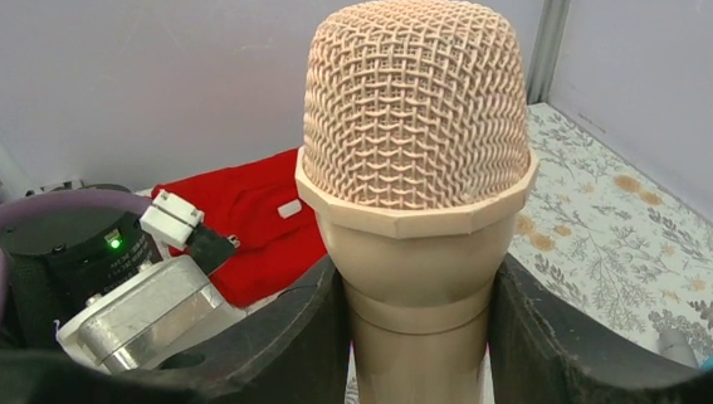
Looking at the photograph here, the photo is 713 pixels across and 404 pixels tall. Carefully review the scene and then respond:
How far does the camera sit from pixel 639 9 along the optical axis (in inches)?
28.08

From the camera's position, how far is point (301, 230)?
2.072 feet

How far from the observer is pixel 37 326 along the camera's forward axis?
28.4 centimetres

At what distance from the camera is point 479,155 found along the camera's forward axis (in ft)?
0.318

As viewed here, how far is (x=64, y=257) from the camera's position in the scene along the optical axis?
24.8 centimetres

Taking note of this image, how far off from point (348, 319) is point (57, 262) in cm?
17.5

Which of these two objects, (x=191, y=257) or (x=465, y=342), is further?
(x=191, y=257)

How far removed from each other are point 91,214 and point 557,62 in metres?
0.813

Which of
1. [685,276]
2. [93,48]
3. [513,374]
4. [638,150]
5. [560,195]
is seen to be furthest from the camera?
[638,150]

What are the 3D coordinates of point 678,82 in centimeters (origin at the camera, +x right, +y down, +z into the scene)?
(43.6, -16.2, 68.6)

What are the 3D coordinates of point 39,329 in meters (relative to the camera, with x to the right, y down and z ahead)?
(-0.153, 0.062, 0.284)

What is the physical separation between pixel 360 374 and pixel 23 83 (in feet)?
2.098

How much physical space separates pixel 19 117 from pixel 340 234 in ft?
2.207

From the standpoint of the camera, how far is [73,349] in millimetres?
193

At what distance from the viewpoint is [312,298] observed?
4.22 inches

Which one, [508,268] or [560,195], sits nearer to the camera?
[508,268]

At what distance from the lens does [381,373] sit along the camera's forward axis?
128 millimetres

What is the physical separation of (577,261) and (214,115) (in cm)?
49.8

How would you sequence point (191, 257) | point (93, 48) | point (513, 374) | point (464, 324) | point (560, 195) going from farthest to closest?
point (560, 195), point (93, 48), point (191, 257), point (464, 324), point (513, 374)

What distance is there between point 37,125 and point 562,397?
2.388ft

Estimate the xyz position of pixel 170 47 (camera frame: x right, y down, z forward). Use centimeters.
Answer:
(-21.7, -18.3, 66.8)

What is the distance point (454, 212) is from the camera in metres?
0.096

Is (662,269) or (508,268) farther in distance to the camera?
(662,269)
